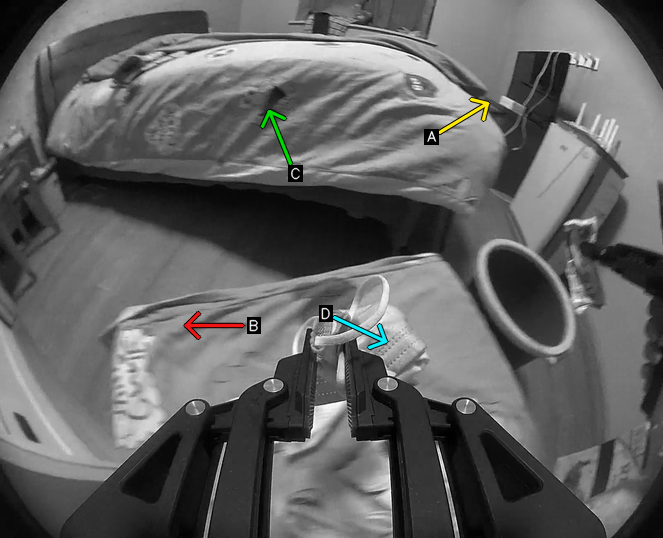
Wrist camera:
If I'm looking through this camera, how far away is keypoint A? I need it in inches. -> 45
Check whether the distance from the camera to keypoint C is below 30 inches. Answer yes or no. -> yes
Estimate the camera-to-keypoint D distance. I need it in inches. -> 6
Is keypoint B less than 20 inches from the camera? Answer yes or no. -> yes
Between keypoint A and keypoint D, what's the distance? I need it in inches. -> 70
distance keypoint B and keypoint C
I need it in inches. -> 18
